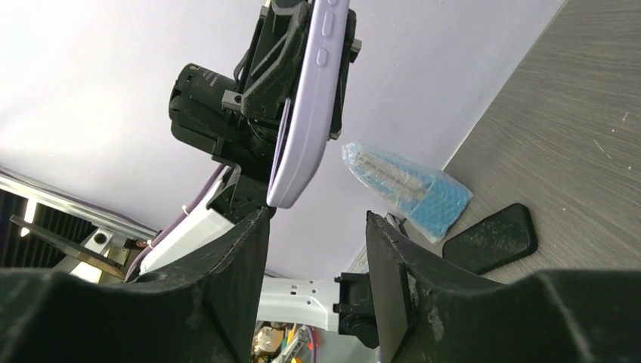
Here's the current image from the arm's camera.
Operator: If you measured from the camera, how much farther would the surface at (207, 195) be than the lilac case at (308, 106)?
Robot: Approx. 26.4 centimeters.
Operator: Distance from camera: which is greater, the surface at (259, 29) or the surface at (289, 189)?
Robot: The surface at (259, 29).
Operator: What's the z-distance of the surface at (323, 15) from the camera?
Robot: Approx. 11.2 centimeters.
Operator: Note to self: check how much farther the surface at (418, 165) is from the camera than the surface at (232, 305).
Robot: Approx. 47.1 centimeters.
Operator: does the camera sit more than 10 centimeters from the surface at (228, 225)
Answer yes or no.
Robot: Yes.
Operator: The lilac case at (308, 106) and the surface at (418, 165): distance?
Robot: Approx. 48.9 centimeters.
